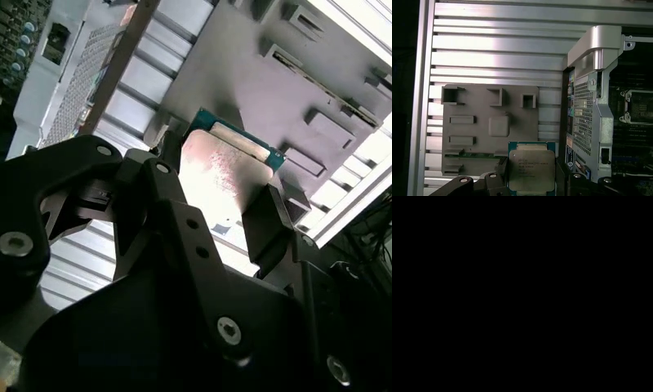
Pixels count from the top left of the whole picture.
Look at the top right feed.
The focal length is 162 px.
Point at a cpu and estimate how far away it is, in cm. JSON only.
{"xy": [531, 167], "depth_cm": 14.9}
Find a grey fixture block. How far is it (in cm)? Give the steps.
Pixel: (490, 123)
Opposite edges: (489, 126), (509, 126)
Size in the image = 509 - 489 = 20 px
True size ≈ 2.9 cm
Depth = focal length · true size / size in the image = 162 · 2.9 / 20 = 23.5 cm
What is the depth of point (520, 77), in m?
0.377
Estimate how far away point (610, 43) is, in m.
0.206
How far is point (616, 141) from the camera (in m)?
0.350
